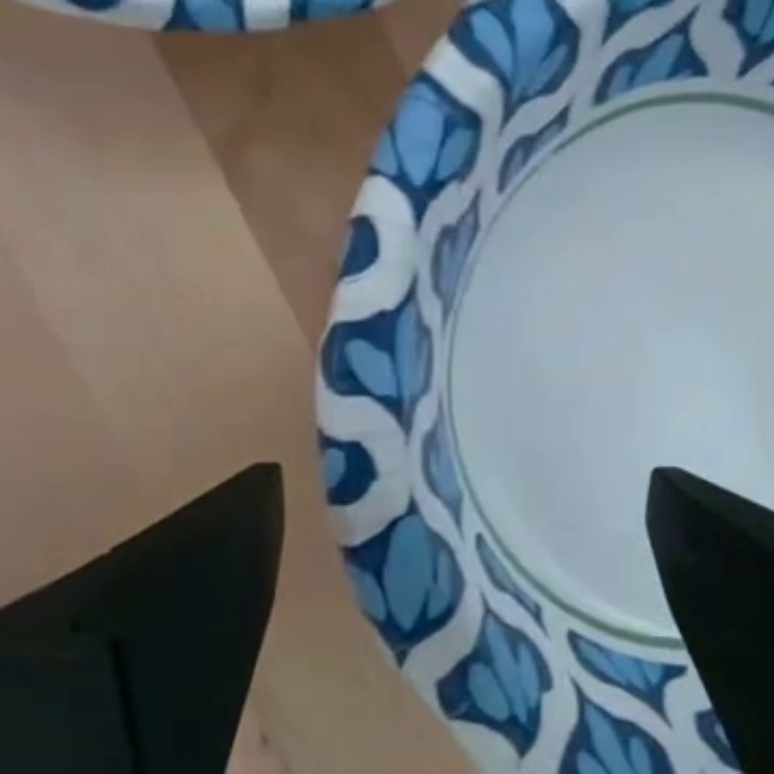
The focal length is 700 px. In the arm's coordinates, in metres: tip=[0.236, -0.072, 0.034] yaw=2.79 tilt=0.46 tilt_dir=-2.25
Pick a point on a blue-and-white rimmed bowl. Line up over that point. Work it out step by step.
Blue-and-white rimmed bowl: at (725, 248)
Spot straight below the gripper: (450, 494)
Offset right in the picture ≈ 0.073 m
Offset up in the picture ≈ 0.057 m
Picture right, in the arm's axes = (cos(yaw), sin(yaw)) = (cos(2.79), sin(2.79)) = (-0.939, 0.344)
Picture up, in the arm's axes = (-sin(yaw), cos(yaw)) = (-0.344, -0.939)
Move = offset right · picture right + offset up · picture up = 0.073 · (-0.939, 0.344) + 0.057 · (-0.344, -0.939) = (-0.088, -0.028) m
Target = tip + move = (0.236, -0.072) + (-0.088, -0.028) = (0.148, -0.100) m
Distance to move = √((-0.088)² + (-0.028)²) = 0.092 m
Lined up already (within 0.02 m)? 0.092 ≥ 0.02, so no
